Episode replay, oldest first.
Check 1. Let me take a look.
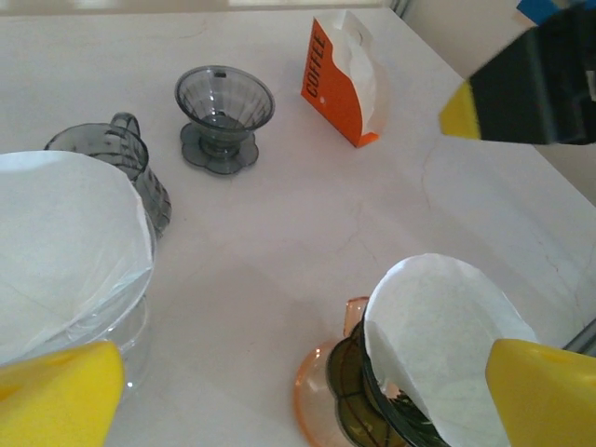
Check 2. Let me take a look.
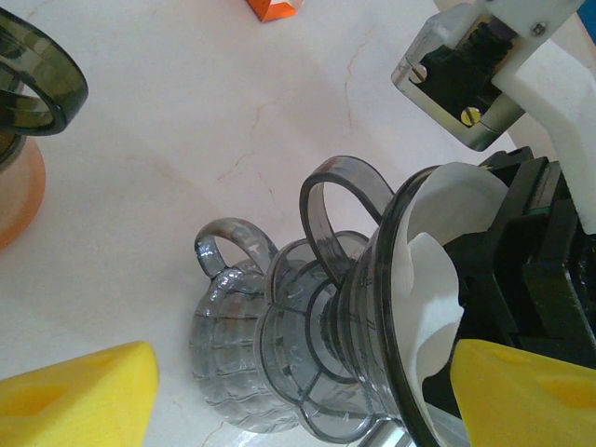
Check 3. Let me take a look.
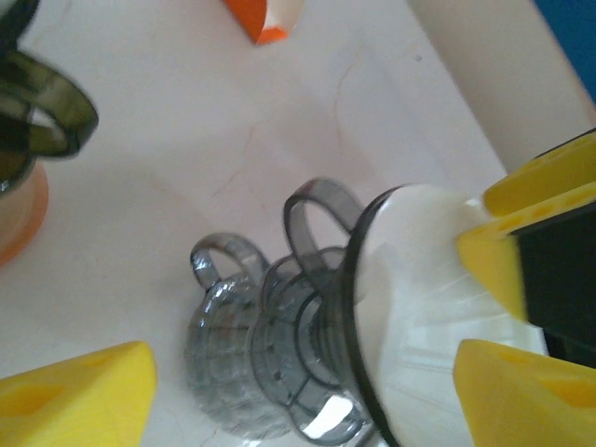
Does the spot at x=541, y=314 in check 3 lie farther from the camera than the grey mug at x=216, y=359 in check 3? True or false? False.
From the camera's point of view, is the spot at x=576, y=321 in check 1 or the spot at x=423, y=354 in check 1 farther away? The spot at x=576, y=321 in check 1.
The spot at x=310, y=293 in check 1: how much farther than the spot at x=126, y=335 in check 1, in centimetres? 15.8 cm.
